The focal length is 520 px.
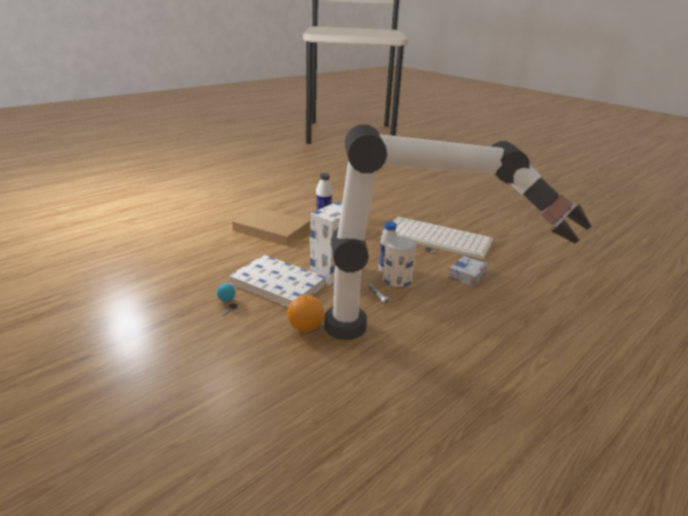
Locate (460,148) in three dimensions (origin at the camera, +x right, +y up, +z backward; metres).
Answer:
(0.224, 0.210, -0.993)

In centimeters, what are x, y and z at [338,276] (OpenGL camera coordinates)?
(-1.1, -3.8, -103.1)

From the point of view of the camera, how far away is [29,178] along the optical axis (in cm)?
181.3

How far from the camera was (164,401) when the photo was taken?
0.90 metres

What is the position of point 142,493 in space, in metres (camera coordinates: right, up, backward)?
(-0.288, -0.339, -0.739)

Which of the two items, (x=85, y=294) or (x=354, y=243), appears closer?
(x=354, y=243)

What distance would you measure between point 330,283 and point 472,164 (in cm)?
45.3

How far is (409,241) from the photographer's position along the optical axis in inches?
49.28

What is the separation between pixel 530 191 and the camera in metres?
1.05

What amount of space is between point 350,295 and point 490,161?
38.7 centimetres

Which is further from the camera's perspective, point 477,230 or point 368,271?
point 477,230

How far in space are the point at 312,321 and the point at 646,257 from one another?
1.02 metres

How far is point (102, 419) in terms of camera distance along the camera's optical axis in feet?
2.82

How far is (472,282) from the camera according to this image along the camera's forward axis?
1.29m

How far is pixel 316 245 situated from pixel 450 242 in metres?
0.43

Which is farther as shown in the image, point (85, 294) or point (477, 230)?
point (477, 230)

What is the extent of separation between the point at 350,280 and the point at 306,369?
0.19 m

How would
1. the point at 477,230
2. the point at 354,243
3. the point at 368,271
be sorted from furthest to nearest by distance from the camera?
the point at 477,230
the point at 368,271
the point at 354,243

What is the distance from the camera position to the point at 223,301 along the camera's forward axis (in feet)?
3.84

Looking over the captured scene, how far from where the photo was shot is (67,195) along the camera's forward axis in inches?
66.80

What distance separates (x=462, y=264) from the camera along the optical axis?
1.33 m

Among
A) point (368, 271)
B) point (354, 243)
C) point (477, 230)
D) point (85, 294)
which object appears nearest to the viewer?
point (354, 243)

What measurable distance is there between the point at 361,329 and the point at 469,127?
6.455 ft
